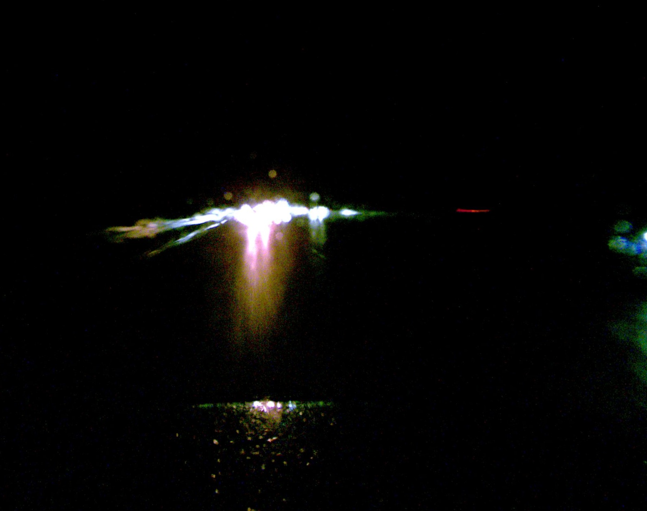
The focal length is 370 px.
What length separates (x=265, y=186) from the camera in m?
3.09

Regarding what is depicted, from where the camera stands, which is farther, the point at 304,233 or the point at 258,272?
the point at 304,233

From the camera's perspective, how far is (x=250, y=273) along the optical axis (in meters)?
9.36

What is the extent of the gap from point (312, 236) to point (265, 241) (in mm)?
3214

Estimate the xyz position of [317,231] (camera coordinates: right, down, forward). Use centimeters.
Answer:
(-40, -152, 2426)

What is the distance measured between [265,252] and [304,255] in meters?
1.74

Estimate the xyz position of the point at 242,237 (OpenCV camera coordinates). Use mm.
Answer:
(-4492, -955, 20456)

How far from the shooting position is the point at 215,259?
470 inches

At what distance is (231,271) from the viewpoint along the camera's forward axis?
386 inches

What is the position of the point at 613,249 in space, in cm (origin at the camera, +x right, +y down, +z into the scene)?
(632, -20, 973)

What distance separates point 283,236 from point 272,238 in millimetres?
1311

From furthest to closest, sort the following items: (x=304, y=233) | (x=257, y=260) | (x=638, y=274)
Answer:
1. (x=304, y=233)
2. (x=257, y=260)
3. (x=638, y=274)

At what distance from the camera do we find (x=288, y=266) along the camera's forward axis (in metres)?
10.5

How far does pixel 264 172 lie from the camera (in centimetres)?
305

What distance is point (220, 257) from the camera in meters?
12.3

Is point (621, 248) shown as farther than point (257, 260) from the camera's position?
No

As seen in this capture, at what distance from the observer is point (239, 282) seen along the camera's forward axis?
8381 mm

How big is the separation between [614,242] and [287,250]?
9.05 metres

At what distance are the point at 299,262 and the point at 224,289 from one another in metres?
3.86

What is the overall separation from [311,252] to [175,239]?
9.69 metres

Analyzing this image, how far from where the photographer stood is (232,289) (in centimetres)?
768

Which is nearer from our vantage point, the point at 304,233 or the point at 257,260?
the point at 257,260

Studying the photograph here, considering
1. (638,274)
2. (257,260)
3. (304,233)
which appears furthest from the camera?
(304,233)
